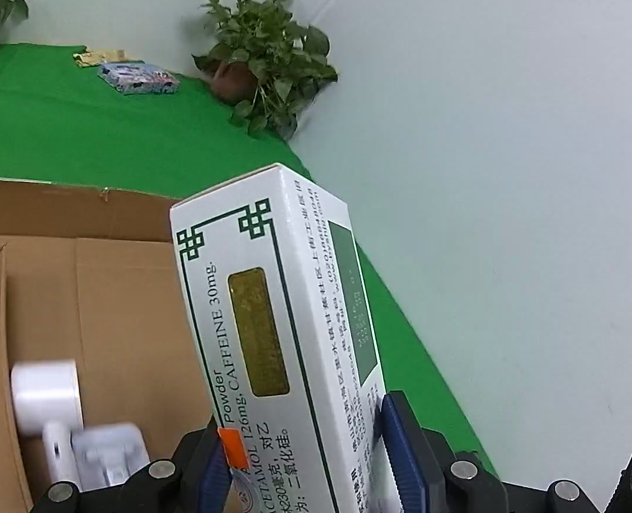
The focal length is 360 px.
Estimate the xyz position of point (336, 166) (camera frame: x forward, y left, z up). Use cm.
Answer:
(90.3, -5.1, 22.8)

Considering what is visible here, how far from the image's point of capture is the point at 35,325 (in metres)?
0.284

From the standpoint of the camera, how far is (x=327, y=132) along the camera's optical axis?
36.53 inches

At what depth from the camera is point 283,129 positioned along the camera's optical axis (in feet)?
3.283

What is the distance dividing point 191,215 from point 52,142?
1.959ft

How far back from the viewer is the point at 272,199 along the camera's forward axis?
0.276 feet

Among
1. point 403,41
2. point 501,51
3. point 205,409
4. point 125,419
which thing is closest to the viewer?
point 125,419

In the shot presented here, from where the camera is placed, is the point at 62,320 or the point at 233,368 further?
the point at 62,320

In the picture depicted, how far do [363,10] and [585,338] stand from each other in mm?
967

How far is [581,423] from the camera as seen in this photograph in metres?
0.466

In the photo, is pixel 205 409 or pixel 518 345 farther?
pixel 518 345

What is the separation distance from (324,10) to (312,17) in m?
0.045

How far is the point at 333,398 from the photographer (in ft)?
0.266

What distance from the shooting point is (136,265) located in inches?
16.17

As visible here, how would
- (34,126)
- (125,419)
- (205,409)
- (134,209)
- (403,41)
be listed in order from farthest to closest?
(403,41), (34,126), (134,209), (205,409), (125,419)

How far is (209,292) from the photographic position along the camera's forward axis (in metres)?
0.089

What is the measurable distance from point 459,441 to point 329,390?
628 mm

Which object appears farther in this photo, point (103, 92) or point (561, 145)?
point (103, 92)

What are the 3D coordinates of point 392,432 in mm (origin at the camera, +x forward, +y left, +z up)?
(99, -23, -53)

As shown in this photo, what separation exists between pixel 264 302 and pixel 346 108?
898 mm

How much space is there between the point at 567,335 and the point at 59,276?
75.4 cm

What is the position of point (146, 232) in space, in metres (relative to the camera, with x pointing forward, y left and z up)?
(0.430, 0.215, 0.035)

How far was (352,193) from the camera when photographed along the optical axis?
862 mm
